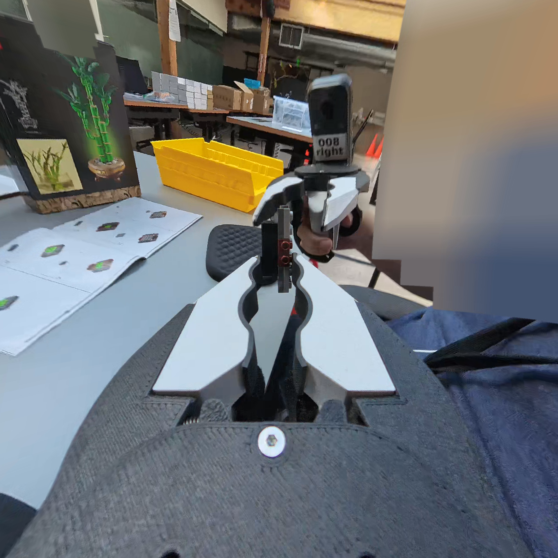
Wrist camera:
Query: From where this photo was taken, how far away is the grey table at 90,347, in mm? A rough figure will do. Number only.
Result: 250
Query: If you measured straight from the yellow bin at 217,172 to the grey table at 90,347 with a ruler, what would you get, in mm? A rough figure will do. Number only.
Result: 455
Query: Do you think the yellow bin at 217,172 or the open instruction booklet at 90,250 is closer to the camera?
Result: open instruction booklet
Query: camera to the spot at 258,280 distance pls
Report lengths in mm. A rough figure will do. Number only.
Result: 125
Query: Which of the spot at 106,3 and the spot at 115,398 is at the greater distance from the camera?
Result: spot at 106,3
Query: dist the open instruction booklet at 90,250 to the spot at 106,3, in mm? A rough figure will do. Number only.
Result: 6018
